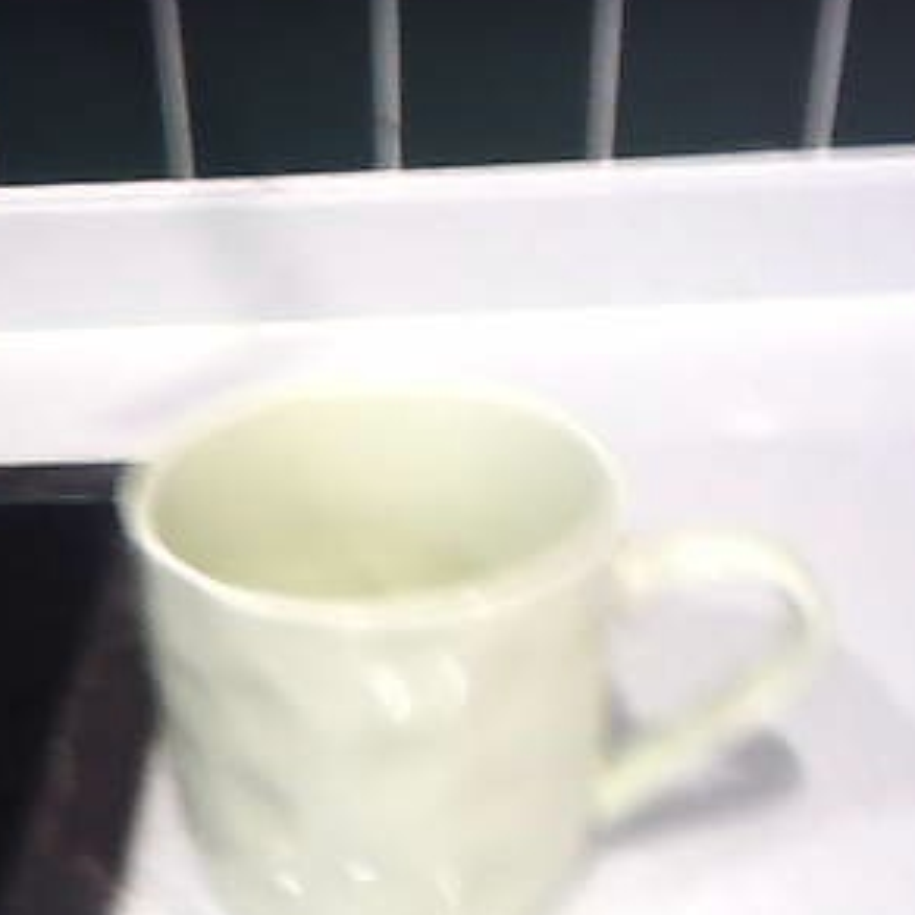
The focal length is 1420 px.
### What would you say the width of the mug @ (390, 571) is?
4.8 inches

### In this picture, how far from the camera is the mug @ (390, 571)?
11.8 inches

